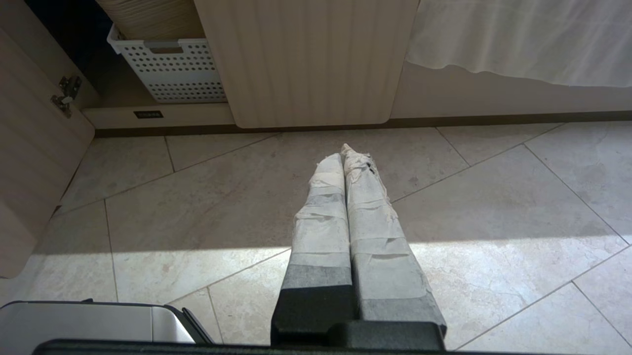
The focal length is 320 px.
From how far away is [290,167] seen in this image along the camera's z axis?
86.7cm

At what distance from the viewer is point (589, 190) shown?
0.815 meters

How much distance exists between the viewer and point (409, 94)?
0.810 metres

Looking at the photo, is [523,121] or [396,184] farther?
[523,121]

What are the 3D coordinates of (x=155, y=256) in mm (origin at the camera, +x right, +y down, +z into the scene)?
(-381, 187, 743)

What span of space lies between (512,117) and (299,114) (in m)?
0.604

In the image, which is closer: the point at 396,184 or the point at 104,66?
the point at 396,184

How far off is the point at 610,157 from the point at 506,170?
0.302m

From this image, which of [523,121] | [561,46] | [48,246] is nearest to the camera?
[561,46]

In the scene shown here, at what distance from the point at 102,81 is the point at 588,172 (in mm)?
1392

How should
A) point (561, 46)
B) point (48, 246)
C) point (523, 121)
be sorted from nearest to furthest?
point (561, 46) → point (48, 246) → point (523, 121)

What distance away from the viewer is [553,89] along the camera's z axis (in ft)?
2.643

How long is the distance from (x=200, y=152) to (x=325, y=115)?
36.9 cm

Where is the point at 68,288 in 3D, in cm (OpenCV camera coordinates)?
(-56.0, 25.0, 70.7)

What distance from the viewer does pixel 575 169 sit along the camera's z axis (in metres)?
0.848

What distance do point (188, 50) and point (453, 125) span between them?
735 millimetres

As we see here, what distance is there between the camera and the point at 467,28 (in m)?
0.645

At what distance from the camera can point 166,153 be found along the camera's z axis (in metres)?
0.901

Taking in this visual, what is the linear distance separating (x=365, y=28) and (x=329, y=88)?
0.169m

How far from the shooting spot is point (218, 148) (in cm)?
90.6

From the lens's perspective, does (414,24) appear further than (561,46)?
No

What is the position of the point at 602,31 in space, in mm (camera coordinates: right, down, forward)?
(593, -303, 661)

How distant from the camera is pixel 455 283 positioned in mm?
695
